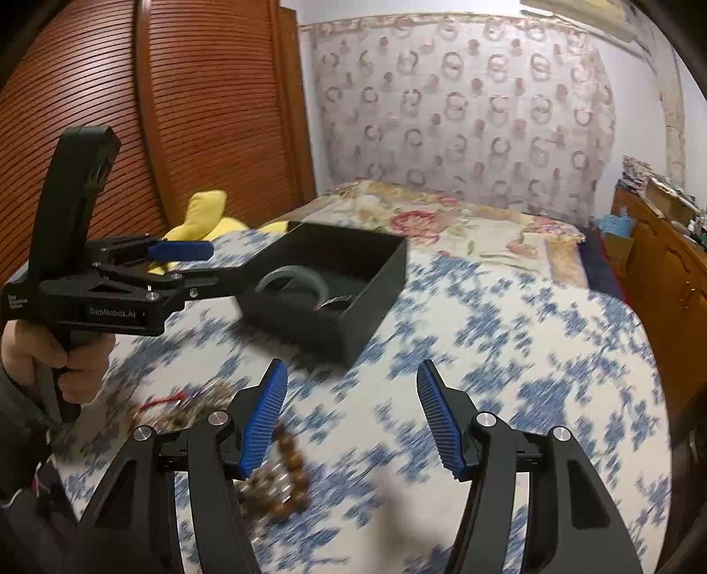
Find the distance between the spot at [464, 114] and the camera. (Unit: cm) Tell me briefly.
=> The estimated depth of the spot at [464, 114] from the camera is 146 cm.
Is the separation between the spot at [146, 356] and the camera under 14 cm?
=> No.
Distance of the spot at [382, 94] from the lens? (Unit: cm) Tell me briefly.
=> The camera is separated from the spot at [382, 94] by 161 cm.
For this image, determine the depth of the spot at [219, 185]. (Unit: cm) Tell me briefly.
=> The z-distance from the camera to the spot at [219, 185] is 91 cm.
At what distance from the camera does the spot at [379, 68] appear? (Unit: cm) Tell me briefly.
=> The camera is separated from the spot at [379, 68] by 147 cm.
